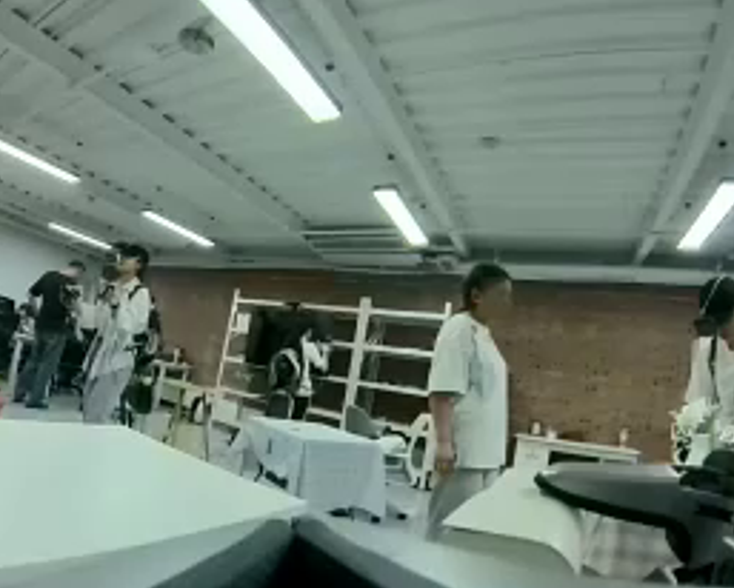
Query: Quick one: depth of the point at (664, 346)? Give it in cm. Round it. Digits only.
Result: 434
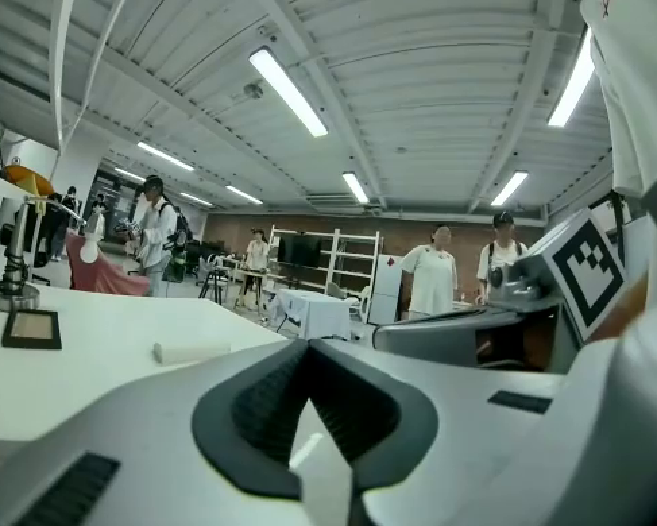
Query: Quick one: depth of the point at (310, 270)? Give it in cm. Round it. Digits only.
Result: 465
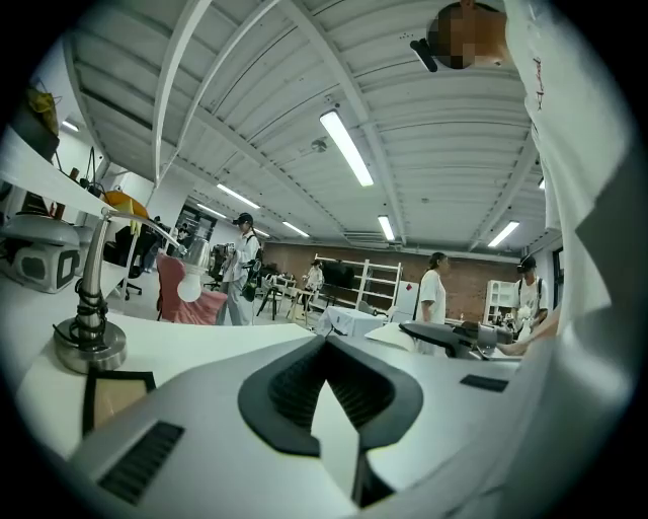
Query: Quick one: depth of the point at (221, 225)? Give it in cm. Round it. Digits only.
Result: 424
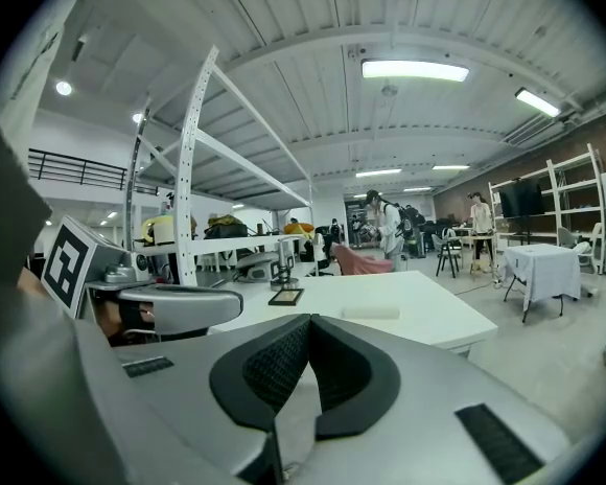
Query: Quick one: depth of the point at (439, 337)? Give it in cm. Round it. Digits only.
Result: 24
